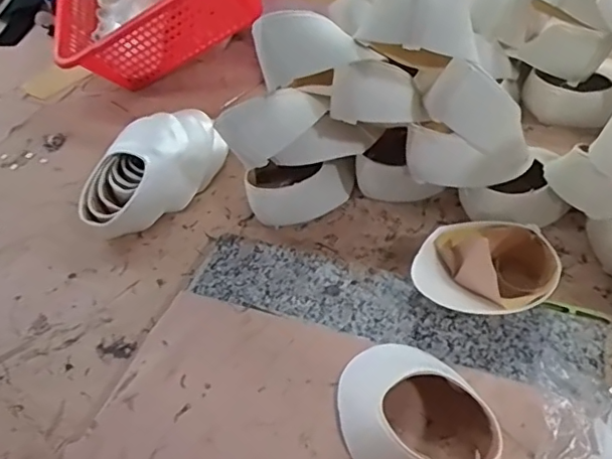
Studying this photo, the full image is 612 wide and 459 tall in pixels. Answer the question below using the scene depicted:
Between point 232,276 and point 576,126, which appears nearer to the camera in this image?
point 232,276

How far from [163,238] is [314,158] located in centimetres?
19.5

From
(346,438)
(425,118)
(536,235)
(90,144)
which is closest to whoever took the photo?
(346,438)

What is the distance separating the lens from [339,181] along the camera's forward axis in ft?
2.148

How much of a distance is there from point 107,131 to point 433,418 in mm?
616

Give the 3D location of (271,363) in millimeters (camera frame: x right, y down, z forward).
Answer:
(-31, 119, 499)

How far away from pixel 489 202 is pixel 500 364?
0.581 feet

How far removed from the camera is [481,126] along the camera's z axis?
1.807 feet

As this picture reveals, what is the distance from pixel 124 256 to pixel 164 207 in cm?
7.1

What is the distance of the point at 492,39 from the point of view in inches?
27.61

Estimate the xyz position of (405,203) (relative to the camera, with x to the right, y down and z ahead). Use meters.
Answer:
(0.115, -0.030, 0.651)

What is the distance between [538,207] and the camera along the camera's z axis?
1.925 ft

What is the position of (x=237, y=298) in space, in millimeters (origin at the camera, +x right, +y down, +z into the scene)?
(-68, 68, 552)

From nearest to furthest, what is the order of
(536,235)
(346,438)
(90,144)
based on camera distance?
1. (346,438)
2. (536,235)
3. (90,144)

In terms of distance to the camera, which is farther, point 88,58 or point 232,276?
point 88,58

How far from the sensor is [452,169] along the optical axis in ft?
1.868

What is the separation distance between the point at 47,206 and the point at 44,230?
45 millimetres

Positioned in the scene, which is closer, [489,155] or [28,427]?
[28,427]

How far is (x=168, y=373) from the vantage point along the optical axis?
0.494 meters

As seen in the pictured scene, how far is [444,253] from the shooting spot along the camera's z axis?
0.552m

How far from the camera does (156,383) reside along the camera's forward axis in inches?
19.26

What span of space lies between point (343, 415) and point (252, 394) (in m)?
0.084

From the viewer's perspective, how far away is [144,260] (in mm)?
625
